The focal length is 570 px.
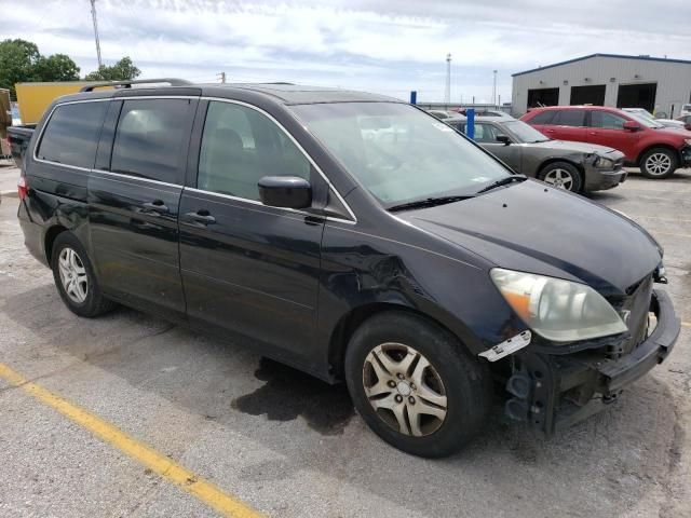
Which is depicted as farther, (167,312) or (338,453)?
(167,312)

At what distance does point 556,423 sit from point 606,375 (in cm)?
29

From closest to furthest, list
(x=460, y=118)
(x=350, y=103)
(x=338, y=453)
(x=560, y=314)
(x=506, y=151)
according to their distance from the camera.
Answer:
1. (x=560, y=314)
2. (x=338, y=453)
3. (x=350, y=103)
4. (x=506, y=151)
5. (x=460, y=118)

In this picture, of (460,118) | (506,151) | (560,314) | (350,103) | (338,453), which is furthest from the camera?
(460,118)

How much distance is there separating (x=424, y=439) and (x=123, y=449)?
155cm

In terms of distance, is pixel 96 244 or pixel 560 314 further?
pixel 96 244

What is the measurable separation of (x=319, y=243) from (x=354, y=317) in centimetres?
42

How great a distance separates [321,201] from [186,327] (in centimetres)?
146

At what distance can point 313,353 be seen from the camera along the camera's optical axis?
9.93 feet

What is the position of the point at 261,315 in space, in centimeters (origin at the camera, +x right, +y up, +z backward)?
(-47, -32, -318)

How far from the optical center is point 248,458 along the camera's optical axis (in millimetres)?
2838

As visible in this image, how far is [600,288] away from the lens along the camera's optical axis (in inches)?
98.5

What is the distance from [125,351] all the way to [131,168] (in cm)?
131

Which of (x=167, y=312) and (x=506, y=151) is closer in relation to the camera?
(x=167, y=312)

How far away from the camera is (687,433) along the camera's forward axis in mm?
2951

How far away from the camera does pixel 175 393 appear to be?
350 centimetres

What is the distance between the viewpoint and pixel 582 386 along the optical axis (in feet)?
8.04

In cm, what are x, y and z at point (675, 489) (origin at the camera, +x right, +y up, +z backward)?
(148, -103, -254)

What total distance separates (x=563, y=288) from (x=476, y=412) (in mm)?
667

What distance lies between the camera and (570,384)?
7.85ft

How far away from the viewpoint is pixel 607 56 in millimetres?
41688

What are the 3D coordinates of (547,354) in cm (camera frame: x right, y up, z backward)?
(84, -40, -235)

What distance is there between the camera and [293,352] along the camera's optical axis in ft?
10.3
